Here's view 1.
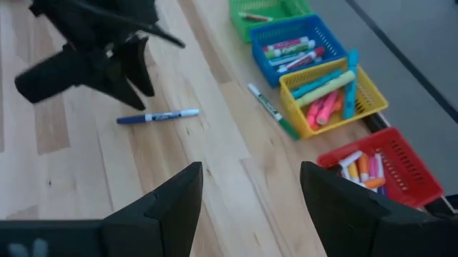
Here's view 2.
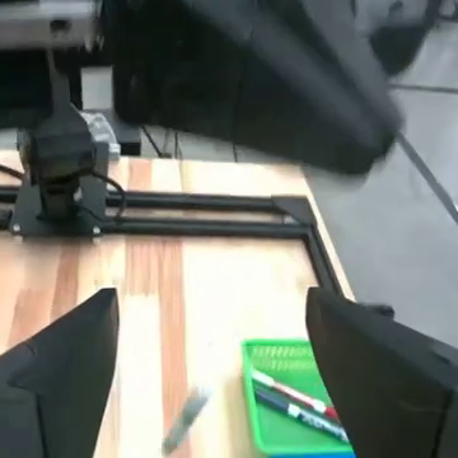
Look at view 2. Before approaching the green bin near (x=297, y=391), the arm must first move 12.7cm right and 27.3cm down.
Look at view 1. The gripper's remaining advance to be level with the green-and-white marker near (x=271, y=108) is 31.2cm.
